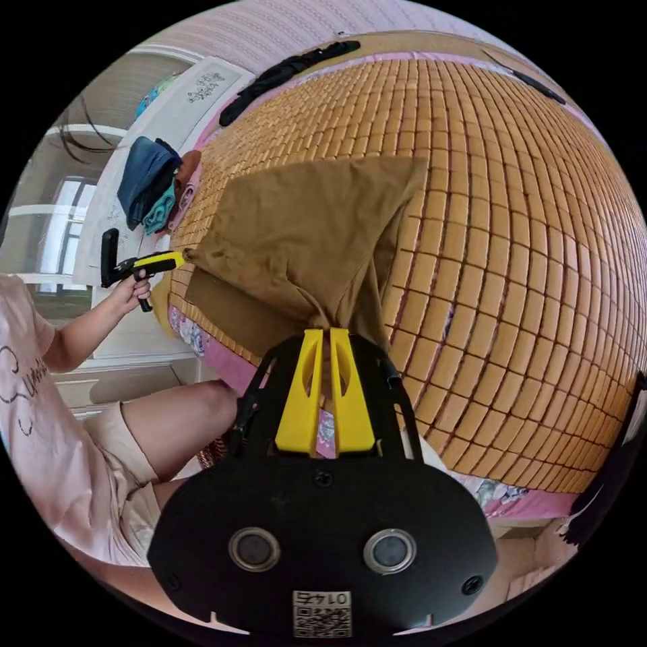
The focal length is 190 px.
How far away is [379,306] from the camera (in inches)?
6.98

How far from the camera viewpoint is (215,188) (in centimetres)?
40.8

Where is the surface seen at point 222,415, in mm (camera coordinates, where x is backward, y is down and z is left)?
(-375, 199, 230)

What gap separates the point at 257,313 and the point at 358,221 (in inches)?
7.23

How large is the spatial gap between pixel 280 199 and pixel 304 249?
0.353 feet

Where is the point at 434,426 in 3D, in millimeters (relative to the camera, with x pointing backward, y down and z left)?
(-156, 98, -113)

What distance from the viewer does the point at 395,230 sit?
0.170 metres

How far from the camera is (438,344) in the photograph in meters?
0.159

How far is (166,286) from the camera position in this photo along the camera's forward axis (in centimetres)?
56.0

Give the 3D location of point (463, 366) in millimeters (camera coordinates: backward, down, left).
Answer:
(-146, 35, -131)

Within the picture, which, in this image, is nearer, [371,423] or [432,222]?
[371,423]

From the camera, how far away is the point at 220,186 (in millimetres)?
391

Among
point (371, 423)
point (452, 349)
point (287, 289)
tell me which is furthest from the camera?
point (287, 289)

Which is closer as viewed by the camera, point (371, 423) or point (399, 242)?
point (371, 423)

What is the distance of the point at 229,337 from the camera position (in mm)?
318

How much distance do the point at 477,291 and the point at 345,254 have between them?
0.138m

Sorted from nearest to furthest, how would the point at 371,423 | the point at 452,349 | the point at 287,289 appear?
the point at 371,423 → the point at 452,349 → the point at 287,289

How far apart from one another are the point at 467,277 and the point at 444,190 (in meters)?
0.102

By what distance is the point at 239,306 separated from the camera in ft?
0.951

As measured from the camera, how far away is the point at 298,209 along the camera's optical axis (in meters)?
0.226

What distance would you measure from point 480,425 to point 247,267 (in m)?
0.350

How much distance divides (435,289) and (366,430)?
15.3 cm

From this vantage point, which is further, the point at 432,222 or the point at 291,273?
the point at 291,273
